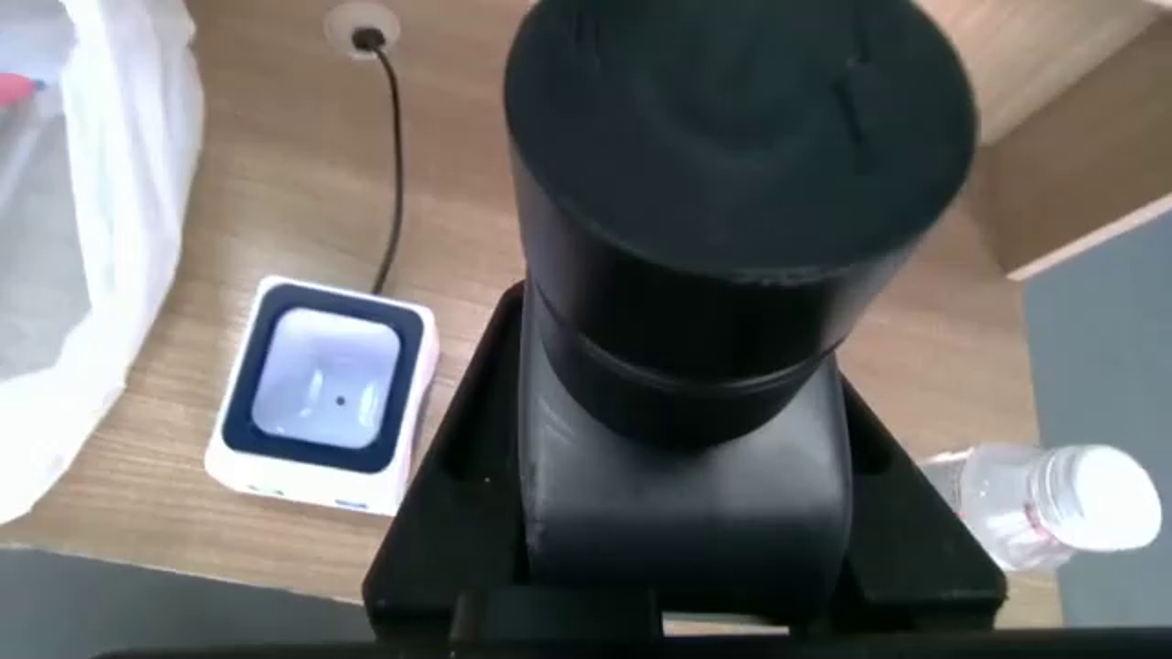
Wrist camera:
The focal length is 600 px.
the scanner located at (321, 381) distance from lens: 12.7 inches.
